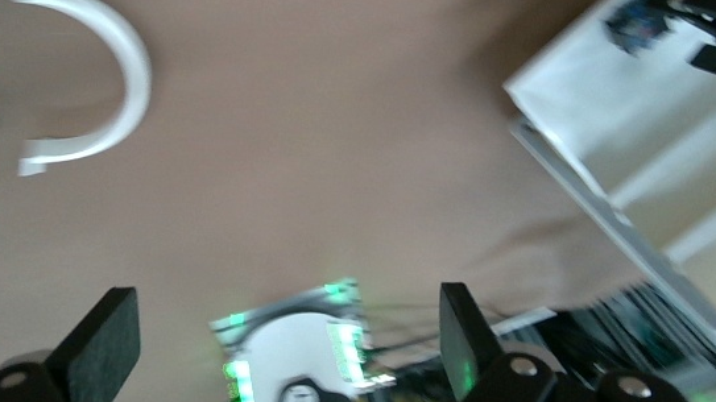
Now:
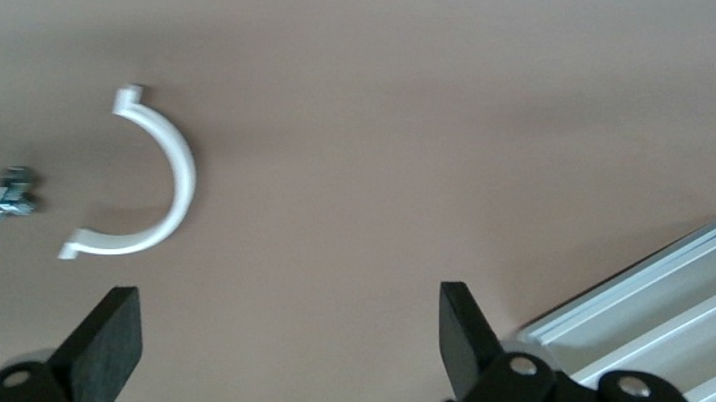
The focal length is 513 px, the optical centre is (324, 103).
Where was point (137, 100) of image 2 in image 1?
out of view
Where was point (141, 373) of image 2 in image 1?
[151, 257]
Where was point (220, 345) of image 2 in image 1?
[222, 214]
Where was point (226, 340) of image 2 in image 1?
[226, 208]
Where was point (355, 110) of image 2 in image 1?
out of view
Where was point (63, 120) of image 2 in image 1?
out of view
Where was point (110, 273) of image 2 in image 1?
[85, 176]
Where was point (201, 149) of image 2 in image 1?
[142, 23]
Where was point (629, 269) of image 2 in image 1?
hidden
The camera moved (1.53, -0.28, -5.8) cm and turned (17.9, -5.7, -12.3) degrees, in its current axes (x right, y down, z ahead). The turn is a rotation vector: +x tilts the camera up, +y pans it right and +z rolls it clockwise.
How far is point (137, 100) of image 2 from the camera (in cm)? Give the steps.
Match in image 1: out of view, so can't triangulate
Depth: about 49.8 cm
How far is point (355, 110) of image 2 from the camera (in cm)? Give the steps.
Match in image 1: out of view, so can't triangulate
Depth: about 51.2 cm
